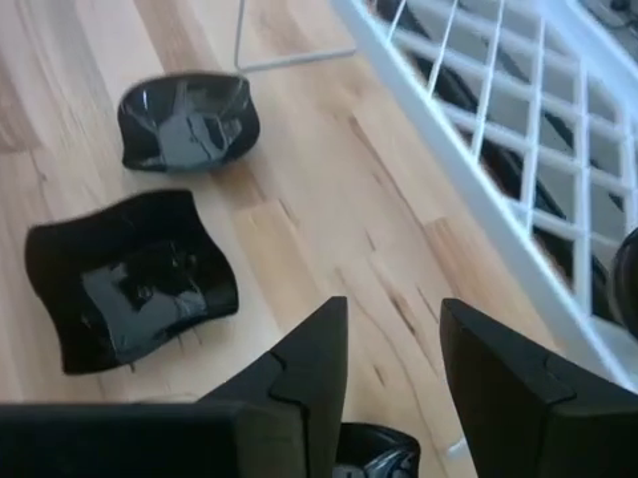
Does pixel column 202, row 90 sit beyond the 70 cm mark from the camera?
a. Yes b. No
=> b
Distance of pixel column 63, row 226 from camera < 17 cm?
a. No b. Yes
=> a
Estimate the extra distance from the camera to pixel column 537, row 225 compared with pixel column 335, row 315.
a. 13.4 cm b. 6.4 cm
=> b
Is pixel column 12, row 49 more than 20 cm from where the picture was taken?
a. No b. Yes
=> b
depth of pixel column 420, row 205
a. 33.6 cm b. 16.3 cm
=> a
